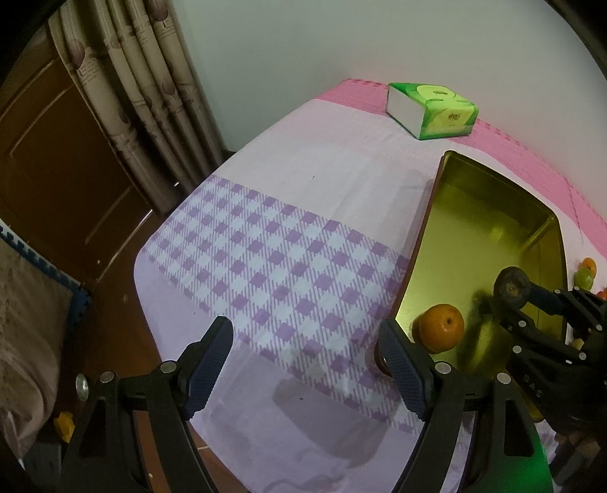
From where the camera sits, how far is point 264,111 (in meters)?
0.679

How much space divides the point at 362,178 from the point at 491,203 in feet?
0.555

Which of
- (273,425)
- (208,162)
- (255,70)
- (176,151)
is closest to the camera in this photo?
(273,425)

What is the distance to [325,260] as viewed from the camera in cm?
20.4

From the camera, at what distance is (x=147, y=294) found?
0.209 m

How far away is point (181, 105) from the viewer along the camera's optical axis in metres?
0.688

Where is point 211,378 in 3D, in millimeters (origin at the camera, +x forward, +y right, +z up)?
(80, -38, -50)

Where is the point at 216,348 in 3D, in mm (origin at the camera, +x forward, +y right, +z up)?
(90, -38, -39)

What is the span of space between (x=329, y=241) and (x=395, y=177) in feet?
0.391

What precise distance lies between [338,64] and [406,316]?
55.7cm

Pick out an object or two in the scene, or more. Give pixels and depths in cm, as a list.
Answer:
- worktop (288, 212): 23.6 cm

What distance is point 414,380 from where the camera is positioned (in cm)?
7.0

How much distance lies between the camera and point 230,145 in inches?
37.59

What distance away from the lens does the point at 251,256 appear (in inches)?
8.50

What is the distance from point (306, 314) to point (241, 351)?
6.2 centimetres

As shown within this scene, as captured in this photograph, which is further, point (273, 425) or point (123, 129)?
point (123, 129)

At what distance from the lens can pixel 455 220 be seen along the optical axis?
8.31 inches

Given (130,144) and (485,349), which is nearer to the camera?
(485,349)
